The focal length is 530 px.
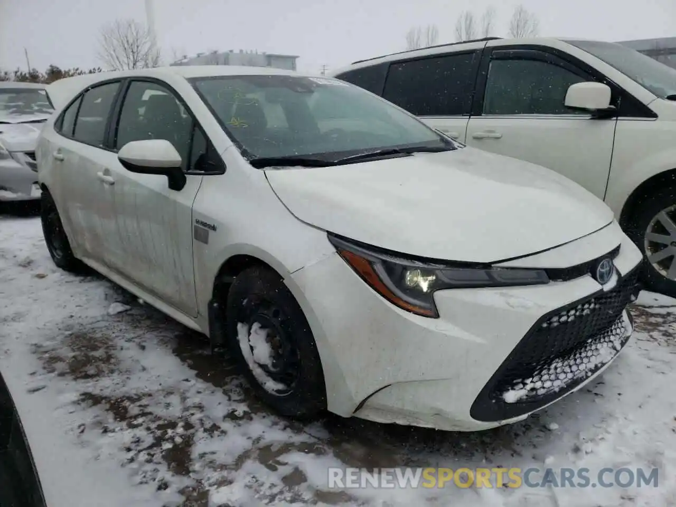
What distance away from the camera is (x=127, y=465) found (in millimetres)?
2086

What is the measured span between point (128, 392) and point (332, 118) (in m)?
1.77

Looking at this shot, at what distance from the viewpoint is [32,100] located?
25.5 ft

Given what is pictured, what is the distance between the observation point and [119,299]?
381 cm

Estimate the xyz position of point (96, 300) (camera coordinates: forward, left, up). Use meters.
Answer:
(3.78, 1.73, -0.34)

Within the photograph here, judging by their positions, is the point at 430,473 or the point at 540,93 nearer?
the point at 430,473

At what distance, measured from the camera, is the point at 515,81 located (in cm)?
394

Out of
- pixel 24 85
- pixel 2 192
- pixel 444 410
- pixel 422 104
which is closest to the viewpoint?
pixel 444 410

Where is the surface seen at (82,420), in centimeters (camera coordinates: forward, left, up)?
(237, 115, -75)

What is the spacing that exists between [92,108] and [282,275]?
2.51m

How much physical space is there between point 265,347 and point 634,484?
148 cm

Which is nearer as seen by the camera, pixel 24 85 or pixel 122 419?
pixel 122 419

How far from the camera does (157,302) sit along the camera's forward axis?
299 centimetres

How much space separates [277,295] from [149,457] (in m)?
0.84

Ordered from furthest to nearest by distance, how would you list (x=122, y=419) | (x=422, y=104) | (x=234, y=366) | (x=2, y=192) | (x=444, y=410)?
1. (x=2, y=192)
2. (x=422, y=104)
3. (x=234, y=366)
4. (x=122, y=419)
5. (x=444, y=410)

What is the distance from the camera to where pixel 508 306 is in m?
1.76

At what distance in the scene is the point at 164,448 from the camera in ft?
7.14

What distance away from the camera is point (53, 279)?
4242 millimetres

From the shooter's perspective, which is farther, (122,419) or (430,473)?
(122,419)

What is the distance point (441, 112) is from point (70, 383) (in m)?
3.31

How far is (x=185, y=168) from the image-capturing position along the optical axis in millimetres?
2611

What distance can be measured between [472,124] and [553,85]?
634 mm

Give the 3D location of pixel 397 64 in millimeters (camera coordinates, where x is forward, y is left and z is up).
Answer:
(4707, -529, 1682)
